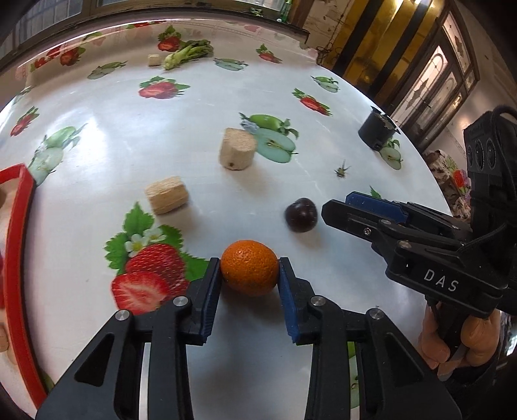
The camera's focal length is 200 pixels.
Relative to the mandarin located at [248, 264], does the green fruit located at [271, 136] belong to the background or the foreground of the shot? the background
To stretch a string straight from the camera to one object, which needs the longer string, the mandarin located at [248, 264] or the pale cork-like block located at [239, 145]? the pale cork-like block
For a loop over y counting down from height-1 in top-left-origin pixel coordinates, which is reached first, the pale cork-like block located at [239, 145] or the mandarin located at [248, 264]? the mandarin
